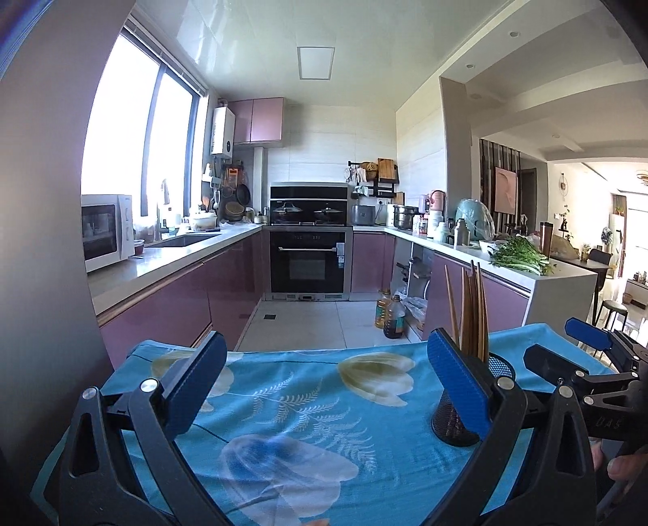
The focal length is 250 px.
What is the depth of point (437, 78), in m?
1.528
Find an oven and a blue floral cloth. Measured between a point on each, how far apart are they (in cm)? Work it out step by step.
Oven: pixel (309, 260), depth ≈ 243.1 cm
Blue floral cloth: pixel (309, 437), depth ≈ 23.8 cm
Gap in the image plane ≈ 26.5 cm
Depth gap = 243.1 - 23.8 = 219.3 cm
Distance = sqrt(gap in the image plane^2 + depth gap^2) = sqrt(26.5^2 + 219.3^2) = 220.9 cm
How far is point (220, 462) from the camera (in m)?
0.182
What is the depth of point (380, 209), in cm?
285.4
